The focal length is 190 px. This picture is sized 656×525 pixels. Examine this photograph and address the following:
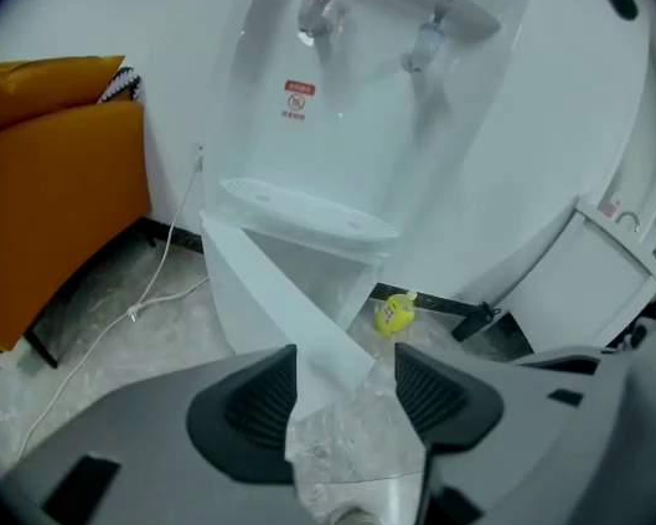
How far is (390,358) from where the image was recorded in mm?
572

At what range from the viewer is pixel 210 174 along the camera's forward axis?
0.657ft

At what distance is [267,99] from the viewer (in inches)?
6.51

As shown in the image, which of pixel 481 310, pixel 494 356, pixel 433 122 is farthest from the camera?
pixel 494 356

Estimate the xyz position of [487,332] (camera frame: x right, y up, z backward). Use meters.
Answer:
(0.871, -0.401, -0.792)

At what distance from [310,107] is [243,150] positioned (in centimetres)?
9.6

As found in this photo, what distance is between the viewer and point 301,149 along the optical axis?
0.20m

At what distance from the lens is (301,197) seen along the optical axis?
22.8cm

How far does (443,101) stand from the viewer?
142mm

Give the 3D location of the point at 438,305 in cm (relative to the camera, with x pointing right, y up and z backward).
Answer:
(50.7, -20.8, -77.1)

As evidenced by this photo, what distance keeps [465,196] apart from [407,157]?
0.41 m

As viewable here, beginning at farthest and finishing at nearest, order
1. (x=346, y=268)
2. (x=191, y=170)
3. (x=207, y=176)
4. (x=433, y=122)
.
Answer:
(x=191, y=170), (x=346, y=268), (x=207, y=176), (x=433, y=122)

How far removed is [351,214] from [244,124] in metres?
0.17

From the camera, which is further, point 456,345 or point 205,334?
point 456,345

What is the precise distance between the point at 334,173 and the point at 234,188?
12.1 cm

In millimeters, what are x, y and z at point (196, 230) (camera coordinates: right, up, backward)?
(-475, 110, -602)

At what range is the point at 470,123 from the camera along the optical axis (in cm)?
13.3

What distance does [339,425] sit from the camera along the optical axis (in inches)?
15.31

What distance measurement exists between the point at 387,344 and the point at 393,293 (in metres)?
0.21

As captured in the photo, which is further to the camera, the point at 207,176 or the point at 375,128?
the point at 207,176

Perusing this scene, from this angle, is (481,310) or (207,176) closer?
(207,176)

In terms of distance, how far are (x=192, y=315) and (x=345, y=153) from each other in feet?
1.94

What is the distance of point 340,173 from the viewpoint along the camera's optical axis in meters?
0.21
